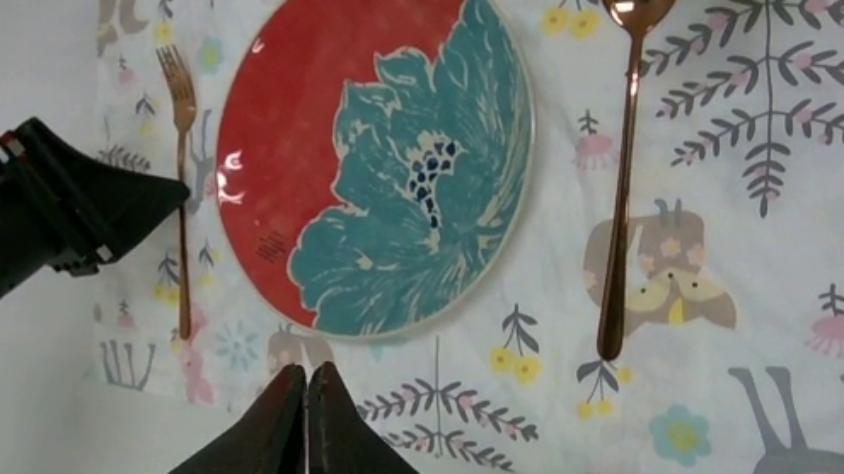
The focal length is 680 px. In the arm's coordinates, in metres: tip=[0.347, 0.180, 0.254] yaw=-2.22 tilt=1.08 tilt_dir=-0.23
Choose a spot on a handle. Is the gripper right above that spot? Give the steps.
Handle: pixel (611, 328)
Going straight down, the gripper lands at: (601, 348)
Offset right in the picture: about 0.005 m
Offset up in the picture: about 0.010 m
Picture right, in the arm's axes = (cos(yaw), sin(yaw)) = (cos(-2.22), sin(-2.22)) = (-0.605, -0.797)
Picture up, in the arm's axes = (-sin(yaw), cos(yaw)) = (0.797, -0.605)
Move = offset right * picture right + offset up * picture up = 0.005 * (-0.605, -0.797) + 0.010 * (0.797, -0.605) = (0.005, -0.010) m
New position = tip + move = (0.347, 0.180) + (0.005, -0.010) = (0.352, 0.170) m
Length of the move = sqrt(0.005^2 + (-0.010)^2) = 0.011 m
Lined up (within 0.02 m)? 0.011 < 0.02, so yes
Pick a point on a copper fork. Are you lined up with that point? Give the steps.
Copper fork: pixel (179, 80)
Going straight down, the gripper lands at: (601, 348)
Offset right in the picture: about -0.284 m
Offset up in the picture: about 0.196 m
Picture right, in the arm's axes = (cos(yaw), sin(yaw)) = (cos(-2.22), sin(-2.22)) = (-0.605, -0.797)
Picture up, in the arm's axes = (-sin(yaw), cos(yaw)) = (0.797, -0.605)
Move = offset right * picture right + offset up * picture up = -0.284 * (-0.605, -0.797) + 0.196 * (0.797, -0.605) = (0.328, 0.108) m
New position = tip + move = (0.347, 0.180) + (0.328, 0.108) = (0.675, 0.288) m
Length of the move = sqrt(0.328^2 + 0.108^2) = 0.345 m
Lined up (within 0.02 m)? 0.345 >= 0.02, so no
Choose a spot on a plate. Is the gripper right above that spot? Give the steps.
Plate: pixel (375, 130)
Going straight down, the gripper lands at: (601, 348)
Offset right in the picture: about -0.116 m
Offset up in the picture: about 0.126 m
Picture right, in the arm's axes = (cos(yaw), sin(yaw)) = (cos(-2.22), sin(-2.22)) = (-0.605, -0.797)
Picture up, in the arm's axes = (-sin(yaw), cos(yaw)) = (0.797, -0.605)
Move = offset right * picture right + offset up * picture up = -0.116 * (-0.605, -0.797) + 0.126 * (0.797, -0.605) = (0.171, 0.016) m
New position = tip + move = (0.347, 0.180) + (0.171, 0.016) = (0.518, 0.196) m
Length of the move = sqrt(0.171^2 + 0.016^2) = 0.172 m
Lined up (within 0.02 m)? 0.172 >= 0.02, so no
